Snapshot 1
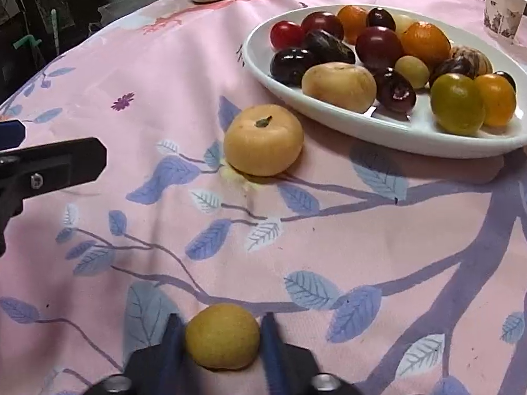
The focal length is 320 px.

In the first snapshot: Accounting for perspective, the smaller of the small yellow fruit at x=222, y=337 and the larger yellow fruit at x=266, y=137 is the small yellow fruit.
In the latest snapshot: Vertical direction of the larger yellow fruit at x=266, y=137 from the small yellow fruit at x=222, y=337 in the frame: up
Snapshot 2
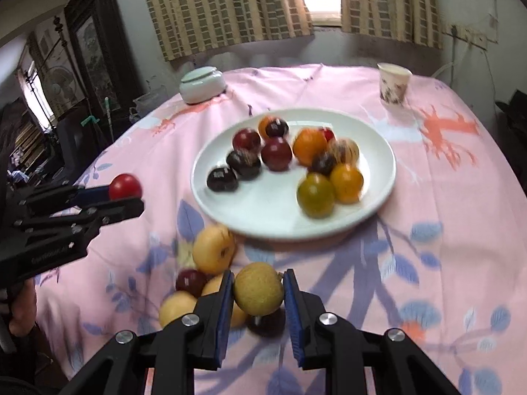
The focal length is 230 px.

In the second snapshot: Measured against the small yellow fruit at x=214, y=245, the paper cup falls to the right in the image.
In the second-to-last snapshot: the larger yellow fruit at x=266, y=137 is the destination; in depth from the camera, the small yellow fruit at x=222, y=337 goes farther
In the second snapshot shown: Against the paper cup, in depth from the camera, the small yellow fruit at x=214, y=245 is closer.
